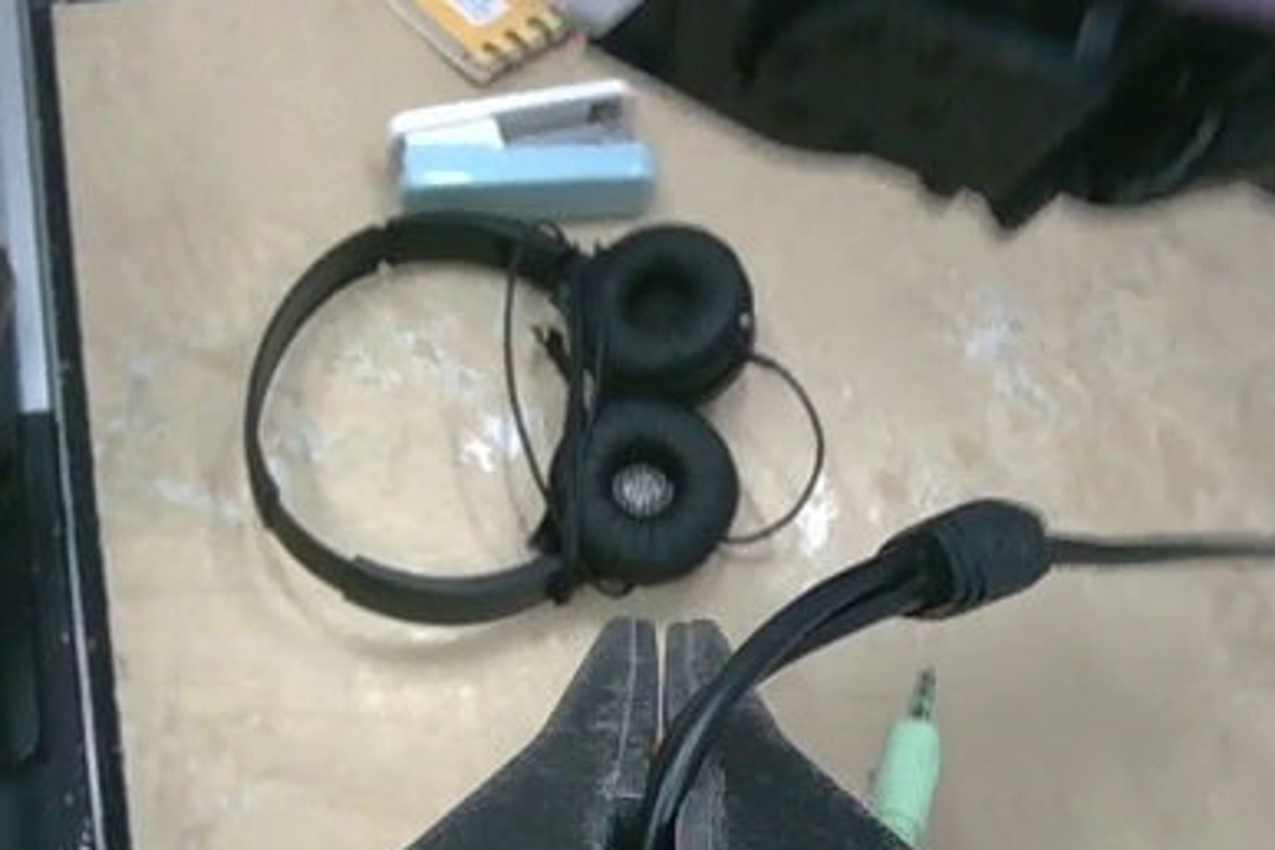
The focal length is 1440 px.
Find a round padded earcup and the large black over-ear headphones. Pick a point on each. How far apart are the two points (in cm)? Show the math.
Round padded earcup: at (644, 515), depth ≈ 50.4 cm
Large black over-ear headphones: at (653, 294), depth ≈ 53.5 cm
Offset across the image ≈ 8.2 cm
Depth offset = 53.5 - 50.4 = 3.1 cm
Total distance = √(offset across the image² + depth offset²) = √(8.2² + 3.1²) = 8.8 cm
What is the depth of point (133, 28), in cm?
60.3
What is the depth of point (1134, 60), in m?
0.243
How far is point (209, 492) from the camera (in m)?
0.521
